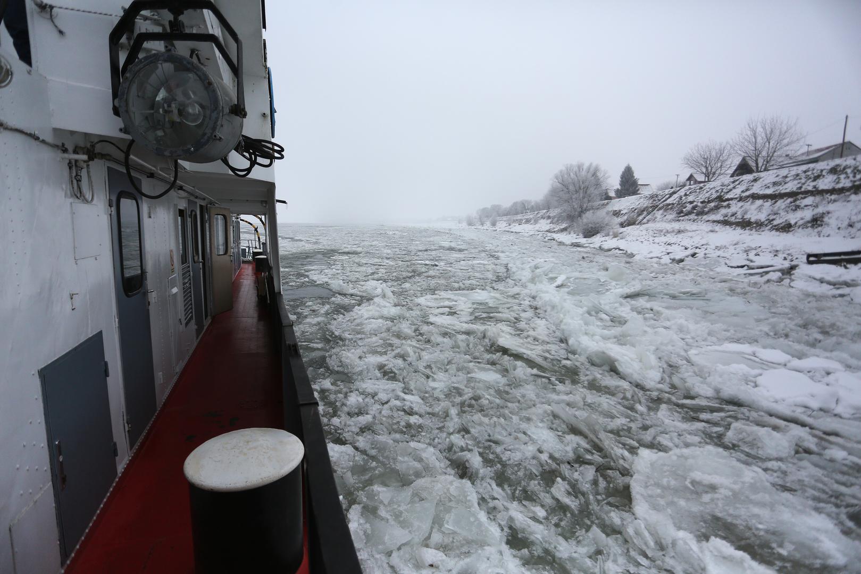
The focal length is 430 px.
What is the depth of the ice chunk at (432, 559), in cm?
381.6
